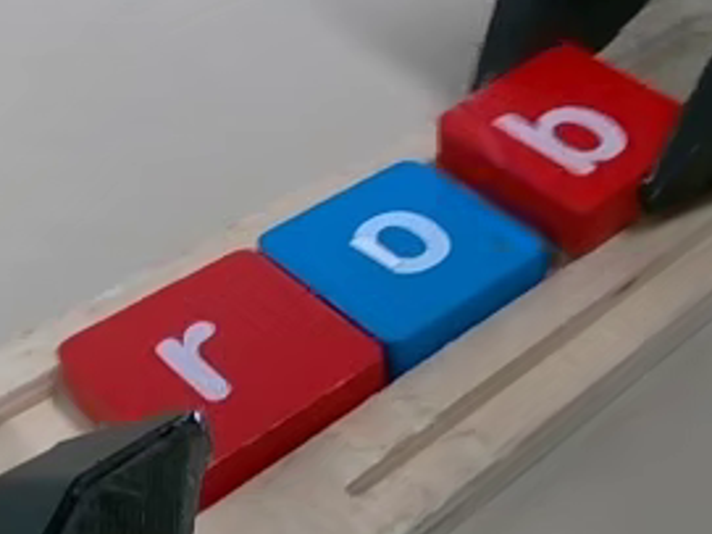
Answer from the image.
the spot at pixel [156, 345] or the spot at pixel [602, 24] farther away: the spot at pixel [602, 24]
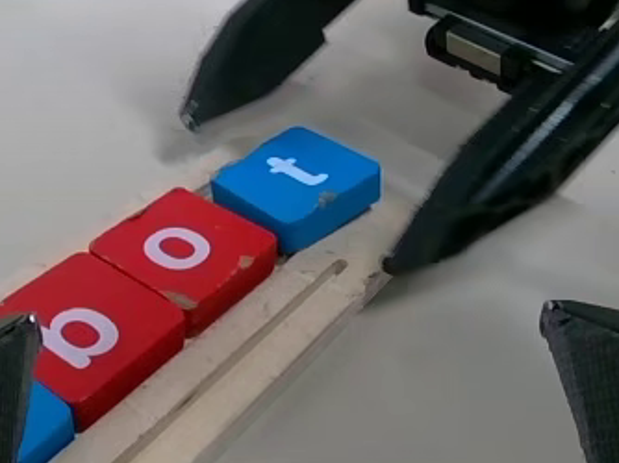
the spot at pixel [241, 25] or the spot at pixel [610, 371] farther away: the spot at pixel [241, 25]
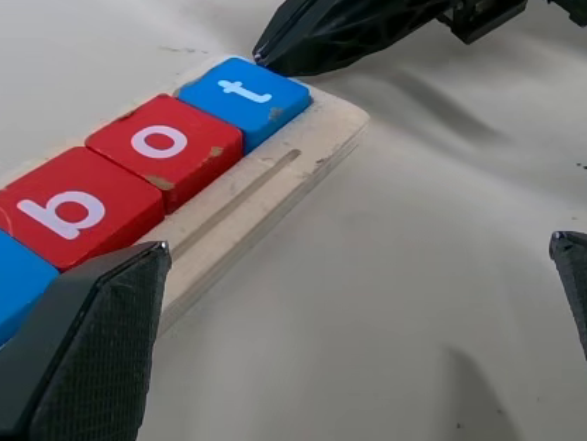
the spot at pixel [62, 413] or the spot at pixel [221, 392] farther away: the spot at pixel [221, 392]
